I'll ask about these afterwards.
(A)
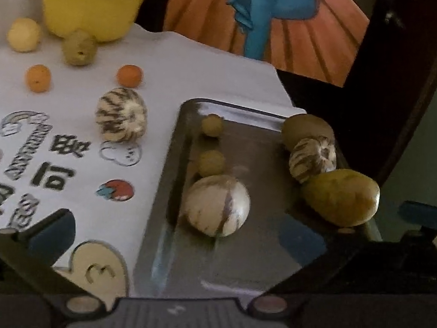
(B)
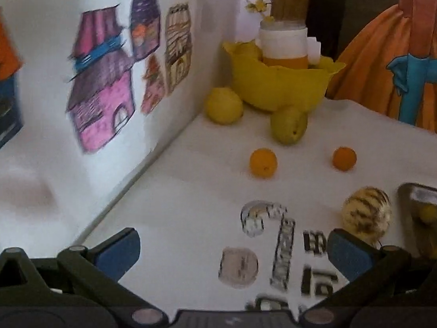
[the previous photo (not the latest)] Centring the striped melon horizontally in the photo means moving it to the right.
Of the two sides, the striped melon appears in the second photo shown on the right.
